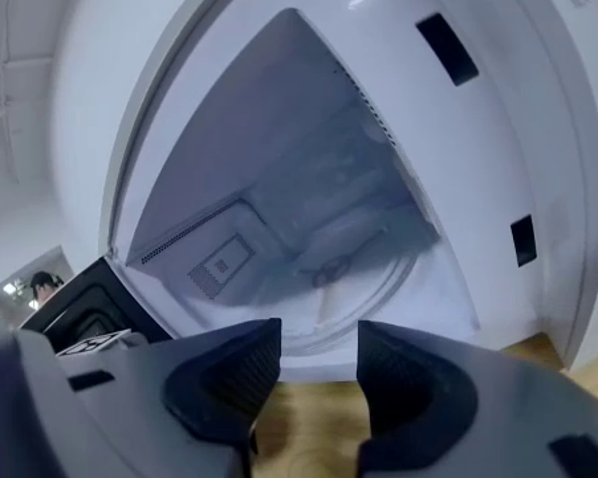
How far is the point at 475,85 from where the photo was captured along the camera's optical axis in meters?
0.036

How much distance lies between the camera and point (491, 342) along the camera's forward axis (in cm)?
8.0

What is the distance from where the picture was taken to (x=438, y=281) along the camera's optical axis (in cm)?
13.1

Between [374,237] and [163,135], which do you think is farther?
[374,237]

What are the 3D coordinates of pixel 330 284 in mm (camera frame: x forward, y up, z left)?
(246, -57, -39)

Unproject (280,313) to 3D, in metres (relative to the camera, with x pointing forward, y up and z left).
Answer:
(0.270, -0.103, 0.027)

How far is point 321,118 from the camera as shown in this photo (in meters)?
0.257

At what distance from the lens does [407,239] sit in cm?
20.4

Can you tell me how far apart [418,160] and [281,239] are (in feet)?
1.247

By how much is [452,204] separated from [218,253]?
0.351 metres

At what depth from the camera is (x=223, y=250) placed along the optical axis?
0.356 metres

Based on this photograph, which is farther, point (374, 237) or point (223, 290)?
point (223, 290)

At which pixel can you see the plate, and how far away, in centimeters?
[341,290], 21.9 centimeters

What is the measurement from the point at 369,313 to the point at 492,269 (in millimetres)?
112

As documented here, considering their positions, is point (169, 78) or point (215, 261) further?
point (215, 261)

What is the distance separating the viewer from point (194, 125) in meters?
0.087

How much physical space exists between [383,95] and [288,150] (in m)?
0.280

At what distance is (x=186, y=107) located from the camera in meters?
0.076
